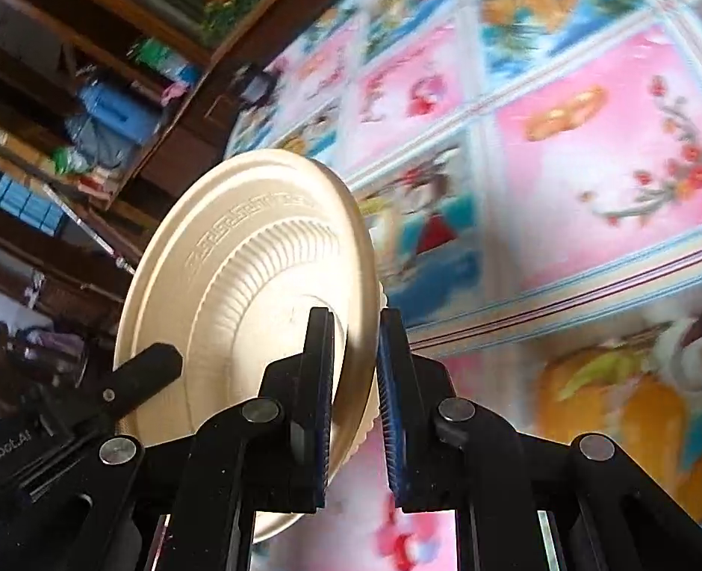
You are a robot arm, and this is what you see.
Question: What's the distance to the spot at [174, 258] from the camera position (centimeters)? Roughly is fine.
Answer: 21

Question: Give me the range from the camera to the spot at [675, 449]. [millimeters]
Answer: 130

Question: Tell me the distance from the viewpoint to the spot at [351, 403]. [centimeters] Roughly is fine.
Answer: 12

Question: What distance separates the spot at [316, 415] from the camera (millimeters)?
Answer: 91

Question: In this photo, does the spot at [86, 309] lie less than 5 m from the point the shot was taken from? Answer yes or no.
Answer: Yes.

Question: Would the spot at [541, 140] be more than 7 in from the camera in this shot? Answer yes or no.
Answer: Yes.

